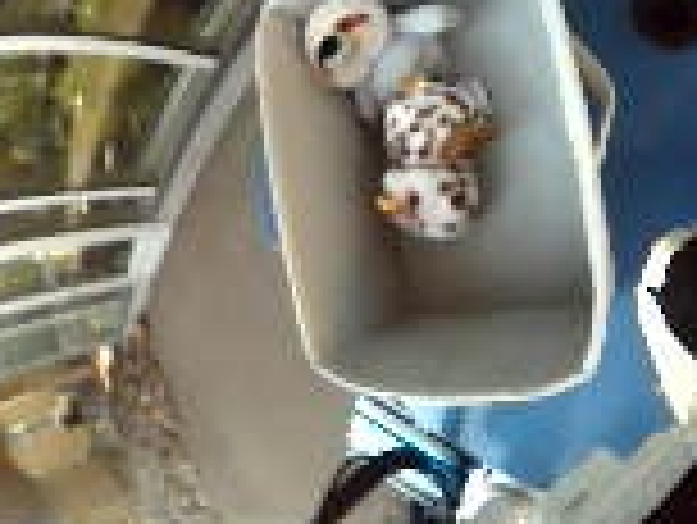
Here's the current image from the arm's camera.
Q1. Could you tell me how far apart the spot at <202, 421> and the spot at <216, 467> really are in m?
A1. 0.670

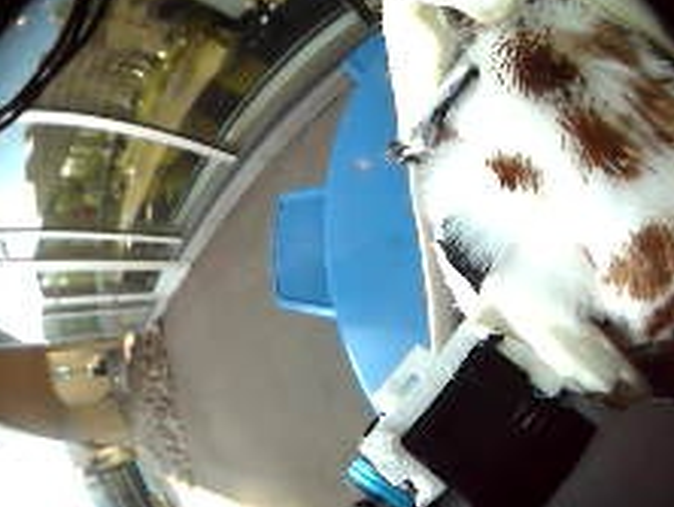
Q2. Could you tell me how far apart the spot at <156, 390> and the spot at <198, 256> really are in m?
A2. 3.680

